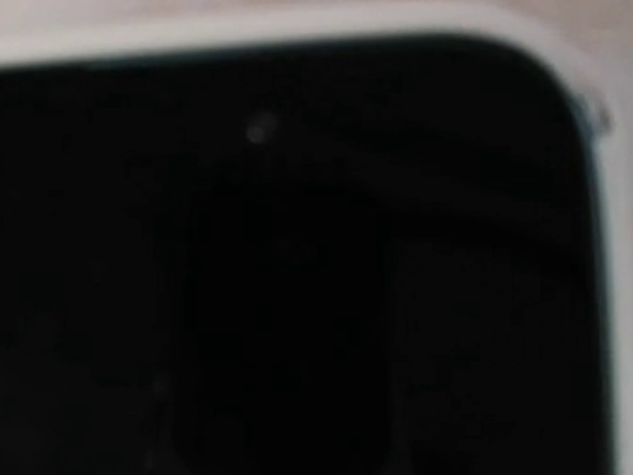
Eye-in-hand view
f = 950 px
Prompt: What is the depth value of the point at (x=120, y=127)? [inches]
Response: Its depth is about 5.5 in.

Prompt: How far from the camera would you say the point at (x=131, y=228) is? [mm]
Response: Roughly 137 mm from the viewpoint.

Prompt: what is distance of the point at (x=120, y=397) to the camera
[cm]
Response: 13.1 cm, roughly.

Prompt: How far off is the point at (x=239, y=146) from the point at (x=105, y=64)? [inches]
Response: Roughly 1.0 in.

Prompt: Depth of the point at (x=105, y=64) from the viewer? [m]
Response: It's 0.141 m away.

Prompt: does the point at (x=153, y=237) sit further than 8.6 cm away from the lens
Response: yes

